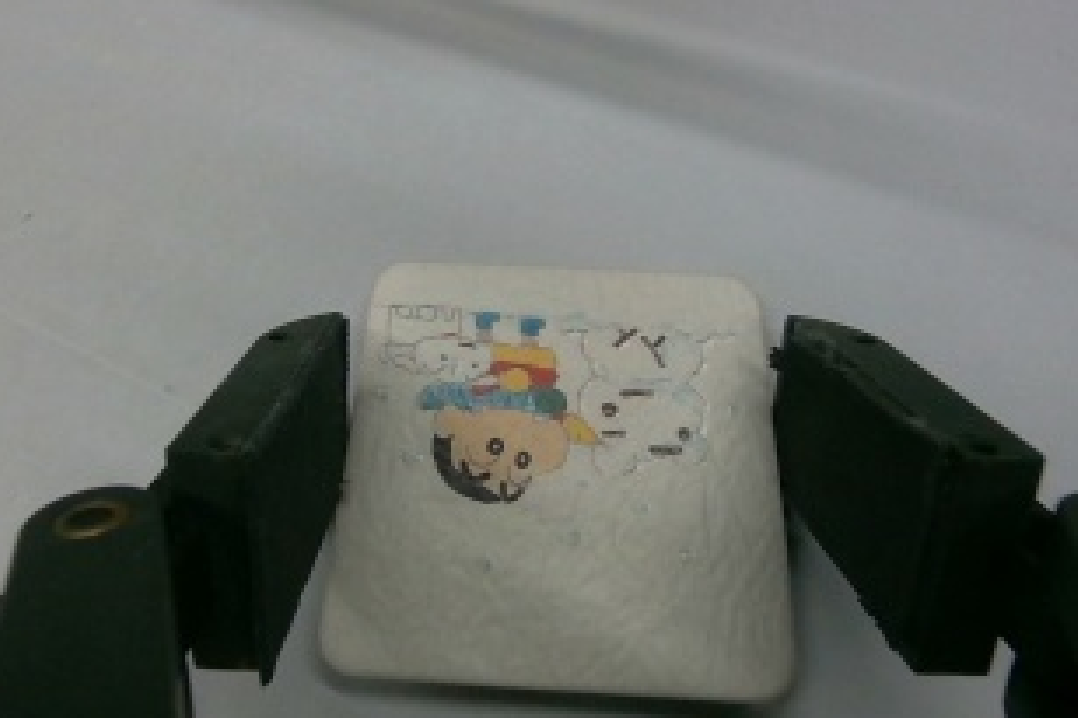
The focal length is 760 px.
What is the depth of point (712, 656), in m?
0.082
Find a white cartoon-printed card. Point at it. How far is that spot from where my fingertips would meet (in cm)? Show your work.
Where the fingertips would meet: at (555, 366), depth: about 11.2 cm
White cartoon-printed card: at (561, 527), depth: about 8.7 cm
Ahead = object depth - fingertip depth = 8.7 - 11.2 = -2.5 cm
Right of the fingertips: about -0.1 cm
Down from the fingertips: about 1.7 cm
Straight-line distance = sqrt(ahead^2 + right^2 + down^2) = sqrt((-2.5)^2 + (-0.1)^2 + 1.7^2) = 3.0 cm
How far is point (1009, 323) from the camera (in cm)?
11.8
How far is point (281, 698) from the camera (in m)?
0.083
